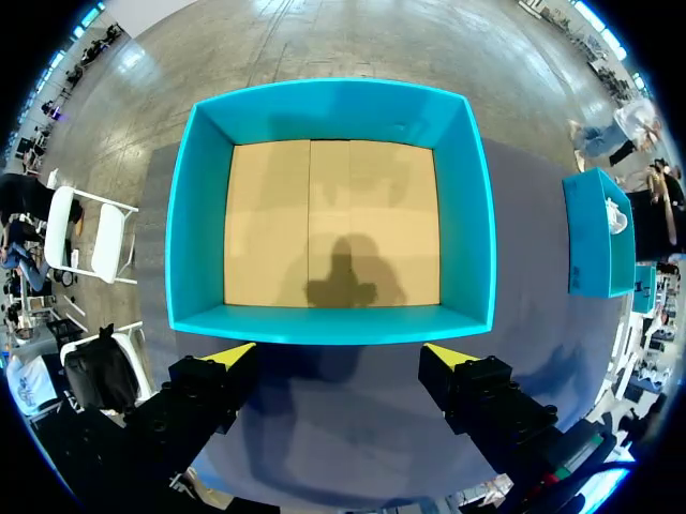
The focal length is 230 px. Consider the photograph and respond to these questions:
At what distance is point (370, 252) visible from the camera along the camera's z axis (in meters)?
0.343

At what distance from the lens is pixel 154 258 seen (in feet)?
1.128

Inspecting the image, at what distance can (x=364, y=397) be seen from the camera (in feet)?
1.131

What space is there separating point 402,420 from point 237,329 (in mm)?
349

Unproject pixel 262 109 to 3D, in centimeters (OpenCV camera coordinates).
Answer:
(-11.1, -21.4, 25.2)

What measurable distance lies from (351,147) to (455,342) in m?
0.379

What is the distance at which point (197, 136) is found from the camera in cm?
22.8

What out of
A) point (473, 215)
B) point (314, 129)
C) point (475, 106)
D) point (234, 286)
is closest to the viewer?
point (473, 215)

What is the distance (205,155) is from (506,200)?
1.740 ft

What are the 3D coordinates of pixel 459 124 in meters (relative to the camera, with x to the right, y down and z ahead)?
(0.160, -0.186, 0.235)

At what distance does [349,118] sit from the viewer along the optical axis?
0.926 ft

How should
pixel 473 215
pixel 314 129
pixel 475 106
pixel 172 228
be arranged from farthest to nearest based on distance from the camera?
pixel 475 106
pixel 314 129
pixel 473 215
pixel 172 228

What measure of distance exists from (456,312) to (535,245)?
28.2cm

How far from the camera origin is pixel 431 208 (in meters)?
0.343

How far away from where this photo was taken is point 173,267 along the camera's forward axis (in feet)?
0.689

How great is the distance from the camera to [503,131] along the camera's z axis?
3.646ft

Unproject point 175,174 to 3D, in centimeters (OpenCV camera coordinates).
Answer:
(-20.3, -10.8, 20.7)

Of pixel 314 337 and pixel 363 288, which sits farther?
pixel 363 288

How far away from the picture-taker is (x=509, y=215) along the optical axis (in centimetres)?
34.9

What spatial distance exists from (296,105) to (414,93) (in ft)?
0.514

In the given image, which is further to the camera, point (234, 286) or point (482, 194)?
point (234, 286)

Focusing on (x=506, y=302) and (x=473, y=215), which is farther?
(x=506, y=302)

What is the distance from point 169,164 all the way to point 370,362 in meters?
0.550
